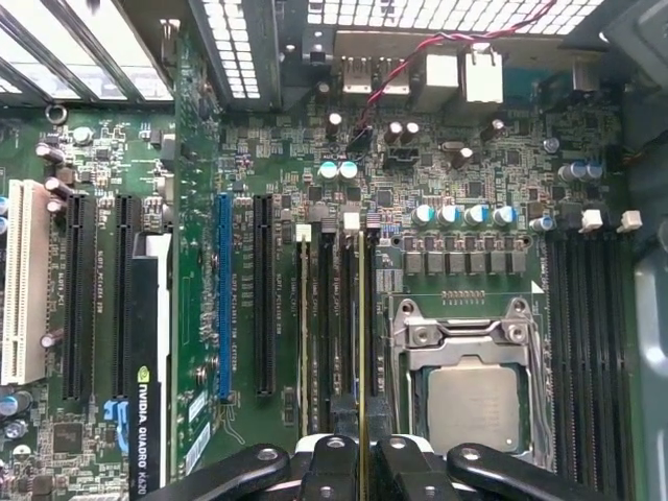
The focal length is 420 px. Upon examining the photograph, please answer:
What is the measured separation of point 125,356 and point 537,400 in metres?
0.19

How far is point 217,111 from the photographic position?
0.586 feet

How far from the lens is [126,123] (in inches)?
7.63

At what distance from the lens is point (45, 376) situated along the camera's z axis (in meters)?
0.18

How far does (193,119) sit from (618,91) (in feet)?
0.70

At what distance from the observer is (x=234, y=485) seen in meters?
0.09

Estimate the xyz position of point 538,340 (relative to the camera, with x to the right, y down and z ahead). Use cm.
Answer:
(10.1, 4.1, 20.2)

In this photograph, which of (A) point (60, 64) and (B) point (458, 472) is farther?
(A) point (60, 64)

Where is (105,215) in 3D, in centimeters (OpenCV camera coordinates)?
(-10.4, -1.9, 19.0)

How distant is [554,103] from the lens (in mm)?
205

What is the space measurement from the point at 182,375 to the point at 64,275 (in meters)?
0.10

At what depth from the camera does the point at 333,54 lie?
7.21 inches

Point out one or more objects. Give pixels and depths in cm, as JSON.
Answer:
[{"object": "processor socket", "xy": [472, 387], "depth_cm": 19.1}]

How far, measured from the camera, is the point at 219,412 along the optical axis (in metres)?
0.19

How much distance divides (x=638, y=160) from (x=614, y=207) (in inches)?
0.98

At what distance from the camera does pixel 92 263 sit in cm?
18.5

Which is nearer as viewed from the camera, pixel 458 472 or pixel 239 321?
pixel 458 472
